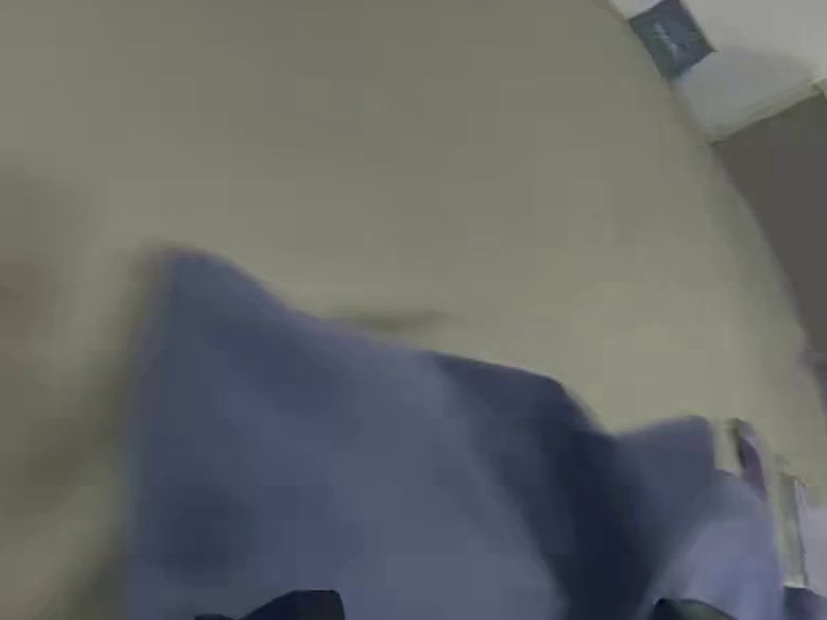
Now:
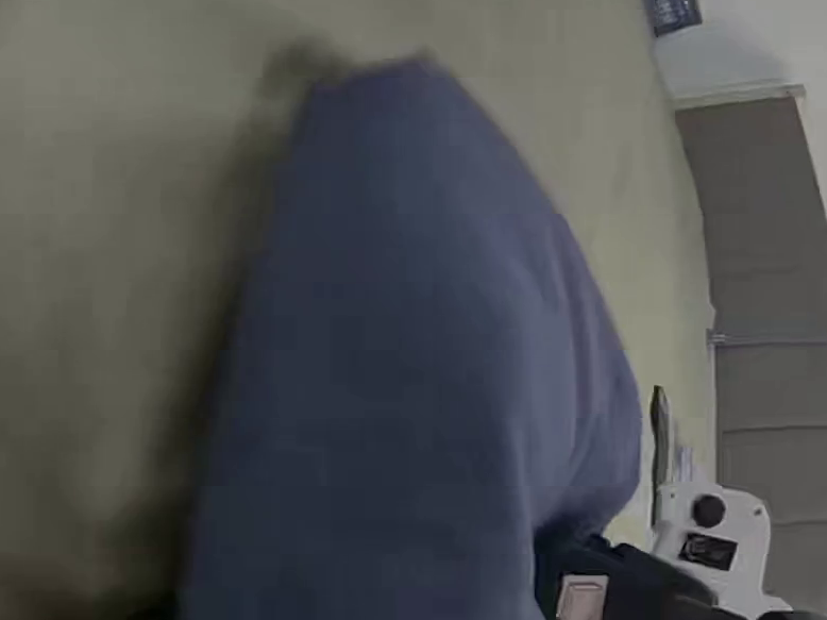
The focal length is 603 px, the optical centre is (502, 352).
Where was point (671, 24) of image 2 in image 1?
[684, 61]
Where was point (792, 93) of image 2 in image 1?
[823, 89]
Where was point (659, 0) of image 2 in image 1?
[663, 41]
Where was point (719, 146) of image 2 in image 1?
[765, 165]
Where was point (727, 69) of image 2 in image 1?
[754, 86]
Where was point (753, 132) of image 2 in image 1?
[795, 141]
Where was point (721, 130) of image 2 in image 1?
[763, 149]
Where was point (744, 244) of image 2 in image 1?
[818, 255]
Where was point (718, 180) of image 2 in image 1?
[775, 200]
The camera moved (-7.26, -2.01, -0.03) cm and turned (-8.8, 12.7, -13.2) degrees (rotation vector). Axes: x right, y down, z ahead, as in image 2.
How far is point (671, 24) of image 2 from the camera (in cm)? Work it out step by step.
Match in image 1: (684, 61)
Lens distortion: too large to triangulate
Depth by eye ≈ 118.0 cm
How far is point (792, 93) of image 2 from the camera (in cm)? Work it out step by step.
Match in image 1: (823, 89)
Lens distortion: too large to triangulate
Depth by eye ≈ 124.1 cm
